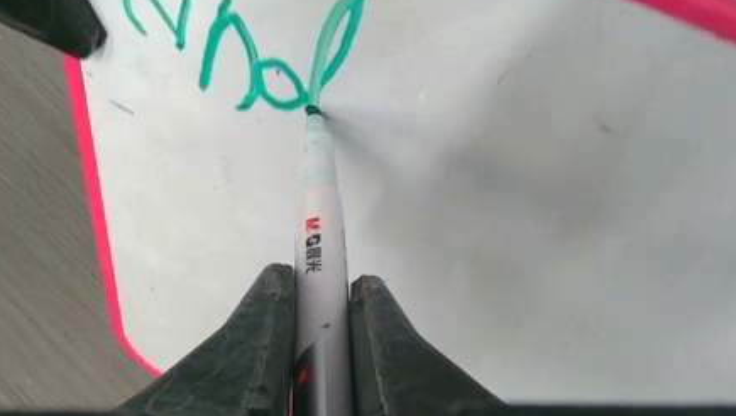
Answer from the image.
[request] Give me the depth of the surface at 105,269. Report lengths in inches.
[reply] around 11.8 in
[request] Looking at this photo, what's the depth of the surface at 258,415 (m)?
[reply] around 0.078 m
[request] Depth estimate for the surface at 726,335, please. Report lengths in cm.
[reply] around 17.1 cm
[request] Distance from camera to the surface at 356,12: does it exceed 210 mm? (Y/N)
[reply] N
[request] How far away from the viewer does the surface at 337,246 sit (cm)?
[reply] around 14.0 cm
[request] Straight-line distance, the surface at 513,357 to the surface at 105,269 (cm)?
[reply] around 17.5 cm
